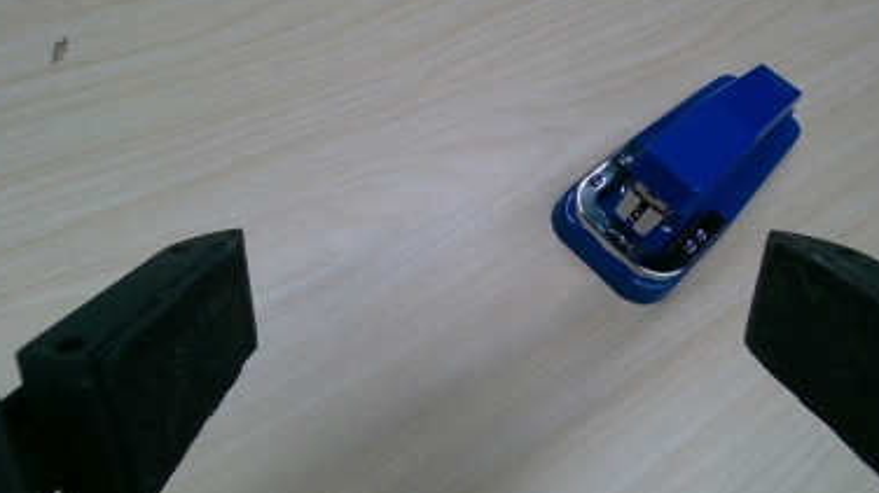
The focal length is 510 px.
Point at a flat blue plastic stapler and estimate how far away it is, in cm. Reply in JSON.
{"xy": [676, 188], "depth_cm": 16.3}
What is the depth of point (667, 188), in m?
0.165
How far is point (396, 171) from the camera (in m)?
0.223
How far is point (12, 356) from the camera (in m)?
0.172
